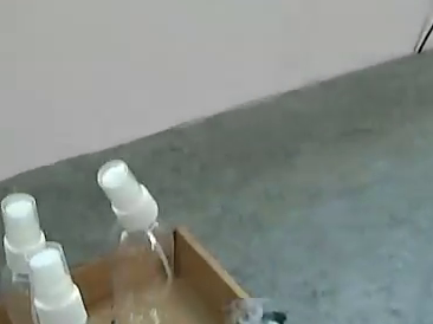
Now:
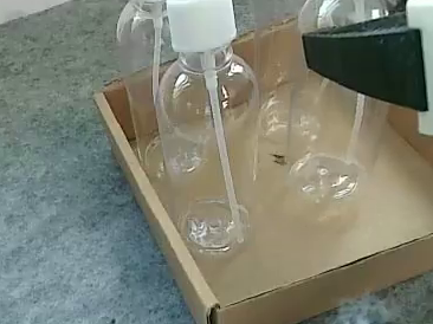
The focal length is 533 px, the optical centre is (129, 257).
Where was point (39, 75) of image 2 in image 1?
out of view
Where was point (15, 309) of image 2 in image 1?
out of view
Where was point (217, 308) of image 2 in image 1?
out of view
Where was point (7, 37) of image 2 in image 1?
out of view
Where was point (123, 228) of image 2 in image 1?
out of view
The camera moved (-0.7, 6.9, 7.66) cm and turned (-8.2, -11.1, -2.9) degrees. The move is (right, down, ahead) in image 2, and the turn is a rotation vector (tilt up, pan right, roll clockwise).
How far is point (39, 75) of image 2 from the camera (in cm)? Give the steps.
Same point in image 1: out of view, so can't triangulate
Depth ≈ 37.0 cm
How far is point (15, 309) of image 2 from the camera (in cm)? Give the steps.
Same point in image 1: out of view, so can't triangulate
Depth ≈ 26.2 cm
